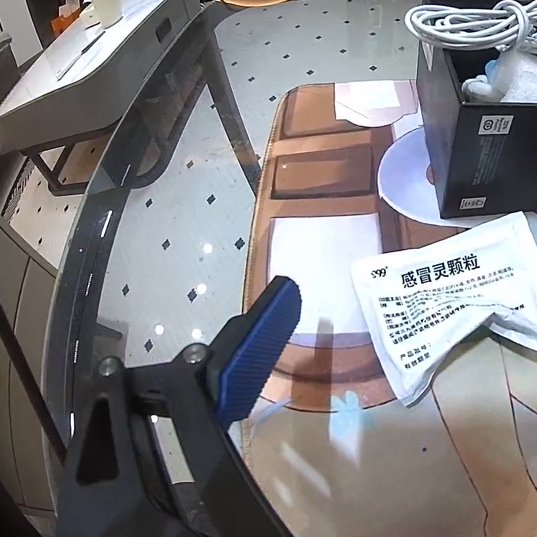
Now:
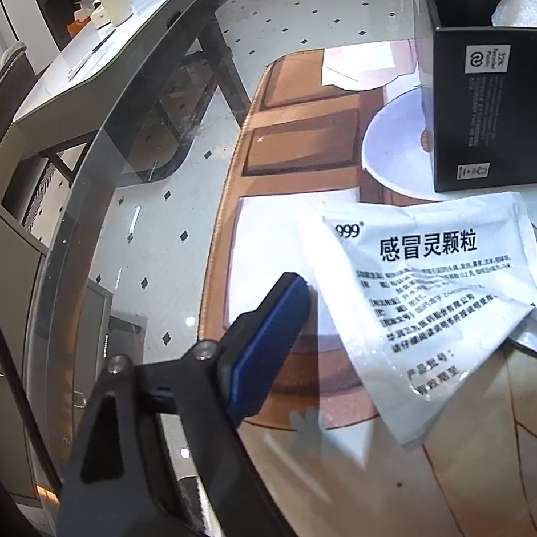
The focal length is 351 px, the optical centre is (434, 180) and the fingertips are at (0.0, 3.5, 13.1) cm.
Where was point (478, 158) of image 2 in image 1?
[477, 193]
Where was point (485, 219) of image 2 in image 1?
[484, 243]
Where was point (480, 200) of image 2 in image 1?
[479, 227]
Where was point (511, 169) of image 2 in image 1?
[502, 202]
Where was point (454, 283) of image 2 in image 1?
[457, 295]
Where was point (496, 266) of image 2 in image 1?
[499, 277]
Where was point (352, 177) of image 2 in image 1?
[371, 204]
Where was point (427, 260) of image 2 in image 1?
[437, 282]
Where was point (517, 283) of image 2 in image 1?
[513, 291]
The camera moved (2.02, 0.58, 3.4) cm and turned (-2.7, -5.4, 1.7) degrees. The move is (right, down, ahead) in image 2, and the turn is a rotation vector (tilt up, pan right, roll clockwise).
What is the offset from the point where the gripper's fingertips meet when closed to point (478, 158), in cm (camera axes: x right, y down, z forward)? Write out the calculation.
Match in image 1: (477, 193)
Lens distortion: small
With the camera's turn undone = (477, 193) rotated by (2.7, 5.4, -1.7) degrees = (511, 175)
Shift in x = 511 - 478 = 33 px
Pixels from centre = 511 - 434 = 77 px
Depth = (focal length * move right - pixels from centre * move ahead) / shift = (351 * 2.02 - 77 * 3.4) / 33 = (709.02 - 261.8) / 33 = 447.22 / 33 = 13.6 cm
Right of the camera = (x - centre x) * depth / focal length = (478 - 434) * 13.6 / 351 = 1.7 cm
Down from the camera = (y - centre y) * depth / focal length = (158 - 180) * 13.6 / 351 = -0.9 cm
From the fingertips = (right, down, depth) - fingertips = (1.7, -0.9, 13.6) - (0.0, 3.5, 13.1) = (1.7, -4.4, 0.5) cm
Would the fingertips close on that exact spot? no
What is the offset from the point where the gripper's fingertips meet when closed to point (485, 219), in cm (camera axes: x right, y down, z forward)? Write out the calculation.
Match in image 1: (484, 243)
Lens distortion: small
With the camera's turn undone = (484, 243) rotated by (2.7, 5.4, -1.7) degrees = (519, 225)
Shift in x = 519 - 485 = 34 px
Pixels from centre = 519 - 434 = 85 px
Depth = (focal length * move right - pixels from centre * move ahead) / shift = (351 * 2.02 - 85 * 3.4) / 34 = (709.02 - 289) / 34 = 420.02 / 34 = 12.4 cm
Right of the camera = (x - centre x) * depth / focal length = (485 - 434) * 12.4 / 351 = 1.8 cm
Down from the camera = (y - centre y) * depth / focal length = (219 - 180) * 12.4 / 351 = 1.4 cm
From the fingertips = (right, down, depth) - fingertips = (1.8, 1.4, 12.4) - (0.0, 3.5, 13.1) = (1.8, -2.1, -0.7) cm
Would the fingertips close on that exact spot? no
